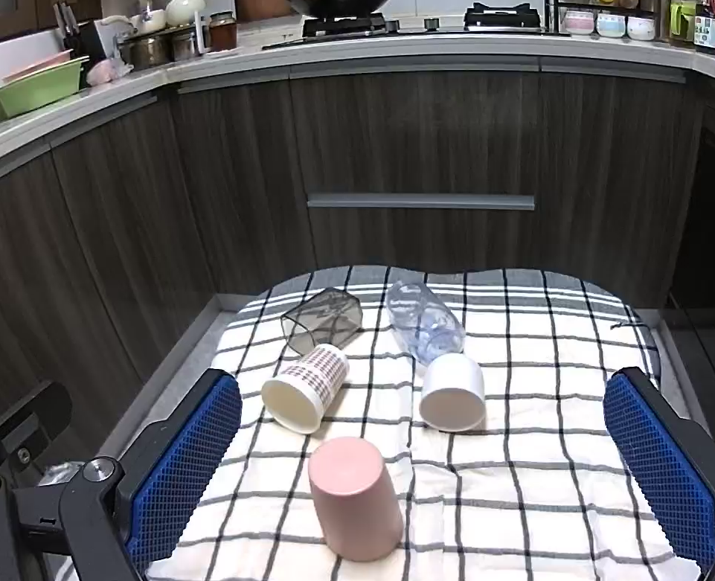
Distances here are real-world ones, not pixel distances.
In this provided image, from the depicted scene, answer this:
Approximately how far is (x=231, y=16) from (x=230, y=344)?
1.312 m

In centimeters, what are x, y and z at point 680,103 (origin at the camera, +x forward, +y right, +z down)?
(79.7, 73.7, -42.3)

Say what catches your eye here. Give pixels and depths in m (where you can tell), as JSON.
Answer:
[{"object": "white cup", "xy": [453, 391], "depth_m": 0.439}, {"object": "checked cloth", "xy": [526, 535], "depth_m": 0.349}, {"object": "dark tinted cup", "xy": [321, 321], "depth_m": 0.592}, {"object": "pink cup", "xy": [354, 499], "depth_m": 0.310}, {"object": "dotted paper cup", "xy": [305, 387], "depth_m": 0.465}, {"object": "clear glass", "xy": [425, 321]}]

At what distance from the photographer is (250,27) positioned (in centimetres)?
148.9

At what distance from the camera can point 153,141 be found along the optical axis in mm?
1112

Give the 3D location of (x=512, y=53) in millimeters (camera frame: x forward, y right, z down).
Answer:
(851, 326, -511)

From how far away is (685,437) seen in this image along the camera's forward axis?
0.070 m

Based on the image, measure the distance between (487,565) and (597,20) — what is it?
4.252 feet

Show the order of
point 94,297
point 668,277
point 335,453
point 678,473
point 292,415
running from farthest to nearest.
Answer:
point 668,277, point 94,297, point 292,415, point 335,453, point 678,473

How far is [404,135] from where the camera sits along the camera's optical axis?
3.420ft

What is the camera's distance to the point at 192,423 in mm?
93

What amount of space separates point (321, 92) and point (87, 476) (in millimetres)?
1085

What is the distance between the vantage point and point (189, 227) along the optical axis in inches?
52.23

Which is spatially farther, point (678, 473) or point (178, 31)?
point (178, 31)

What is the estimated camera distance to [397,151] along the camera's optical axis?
1071mm

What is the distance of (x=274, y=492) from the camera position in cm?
42.7

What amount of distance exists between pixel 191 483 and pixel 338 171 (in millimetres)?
1107

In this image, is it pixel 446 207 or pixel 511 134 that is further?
pixel 446 207
